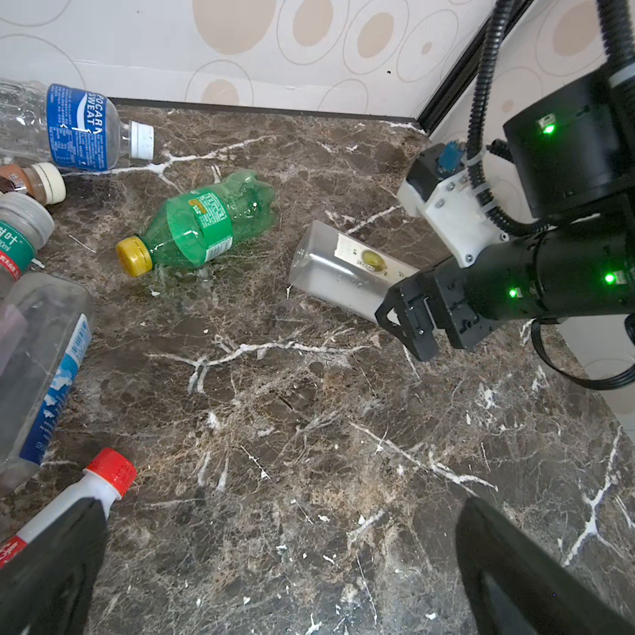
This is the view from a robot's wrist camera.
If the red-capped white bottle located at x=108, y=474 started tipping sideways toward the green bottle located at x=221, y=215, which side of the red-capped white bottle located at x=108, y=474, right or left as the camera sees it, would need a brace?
right
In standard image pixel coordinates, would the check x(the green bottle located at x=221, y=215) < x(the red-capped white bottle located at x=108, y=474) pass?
no
